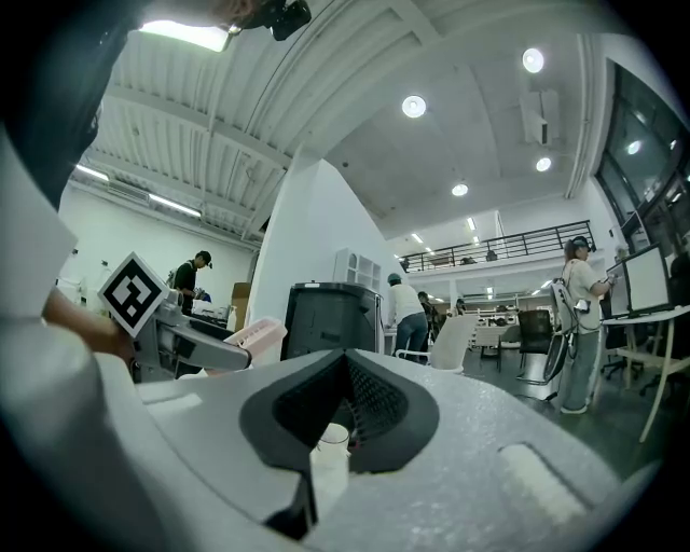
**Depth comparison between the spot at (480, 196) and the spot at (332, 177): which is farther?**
the spot at (480, 196)

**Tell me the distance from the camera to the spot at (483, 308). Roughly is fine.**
4.6 m

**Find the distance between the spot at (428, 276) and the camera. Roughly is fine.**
5.3 m

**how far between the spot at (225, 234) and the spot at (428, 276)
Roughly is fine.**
6.1 m

